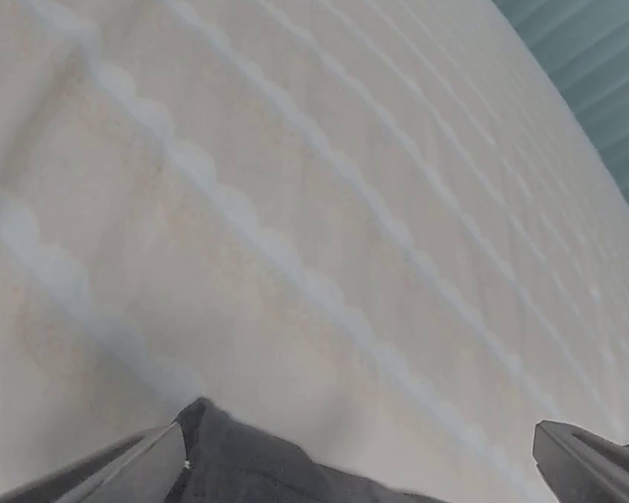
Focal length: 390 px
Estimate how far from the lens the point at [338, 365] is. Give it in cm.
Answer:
I'd estimate 18.7 cm.
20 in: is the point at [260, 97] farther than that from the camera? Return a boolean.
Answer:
False
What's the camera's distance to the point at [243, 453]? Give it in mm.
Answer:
It's roughly 129 mm from the lens.
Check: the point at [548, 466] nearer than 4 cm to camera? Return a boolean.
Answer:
False
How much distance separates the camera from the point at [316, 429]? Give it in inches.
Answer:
6.6 in from the camera.
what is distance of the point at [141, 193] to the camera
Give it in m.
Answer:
Roughly 0.161 m.
